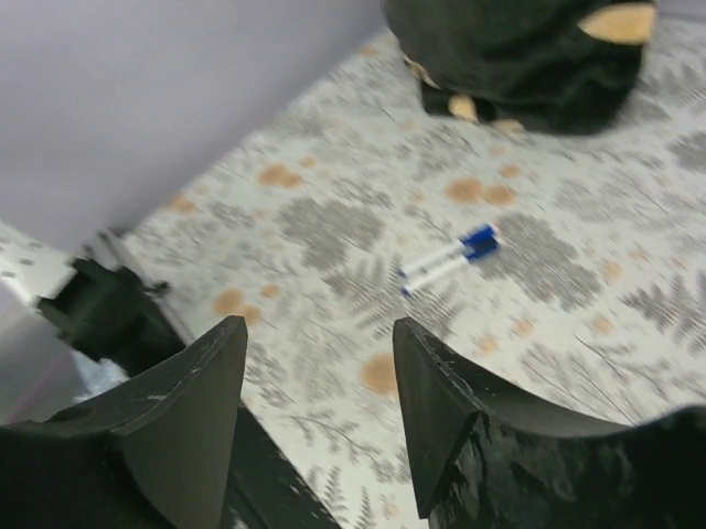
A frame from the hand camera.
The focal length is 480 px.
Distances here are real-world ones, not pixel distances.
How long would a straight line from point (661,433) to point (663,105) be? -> 625 mm
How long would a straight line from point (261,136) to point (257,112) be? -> 83 mm
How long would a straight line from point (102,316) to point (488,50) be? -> 479 mm
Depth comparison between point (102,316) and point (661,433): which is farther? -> point (102,316)
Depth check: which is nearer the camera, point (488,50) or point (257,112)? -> point (488,50)
